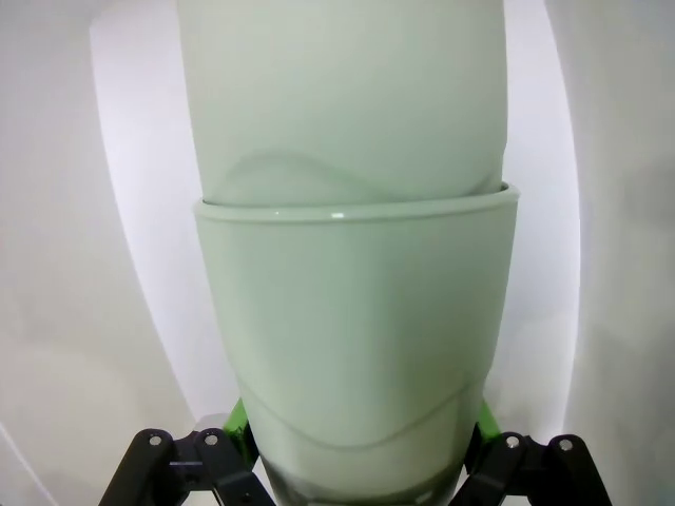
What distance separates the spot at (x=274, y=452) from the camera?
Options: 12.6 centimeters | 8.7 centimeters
8.7 centimeters
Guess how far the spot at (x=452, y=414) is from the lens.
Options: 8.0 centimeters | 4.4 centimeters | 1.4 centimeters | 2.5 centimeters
8.0 centimeters
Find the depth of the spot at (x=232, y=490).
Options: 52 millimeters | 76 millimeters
76 millimeters
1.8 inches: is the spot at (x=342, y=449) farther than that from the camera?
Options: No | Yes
Yes
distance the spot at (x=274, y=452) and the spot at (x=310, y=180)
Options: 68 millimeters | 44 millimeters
68 millimeters
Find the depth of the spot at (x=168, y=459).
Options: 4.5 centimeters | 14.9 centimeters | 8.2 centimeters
8.2 centimeters
